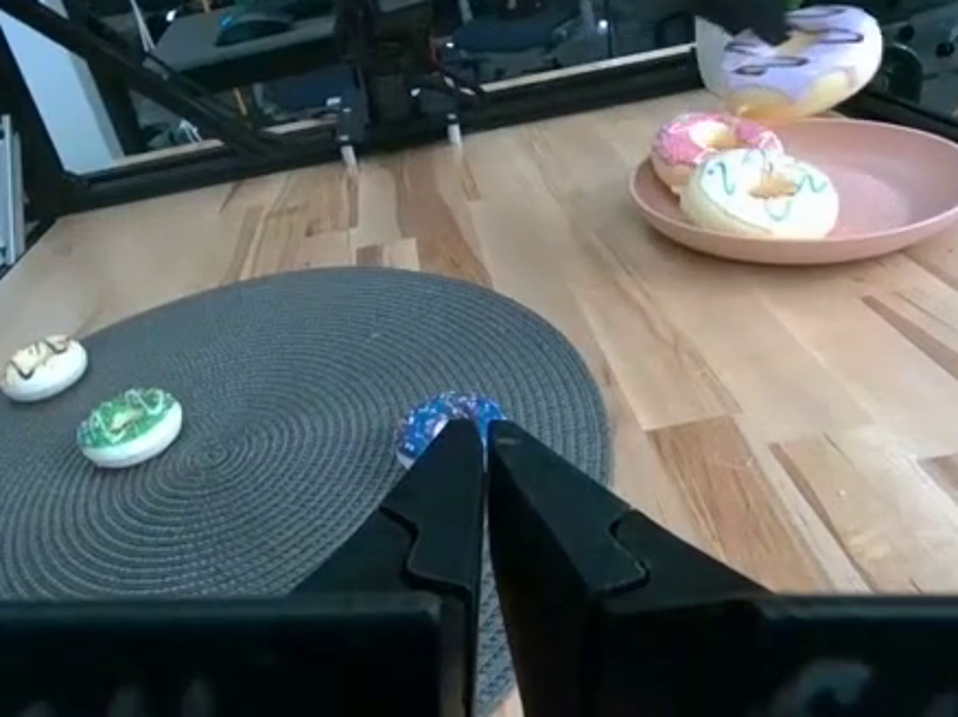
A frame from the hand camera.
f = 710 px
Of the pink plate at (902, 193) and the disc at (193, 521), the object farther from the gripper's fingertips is the pink plate.
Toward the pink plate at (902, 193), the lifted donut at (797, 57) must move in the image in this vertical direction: down.
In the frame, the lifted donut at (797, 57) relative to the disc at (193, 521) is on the right.
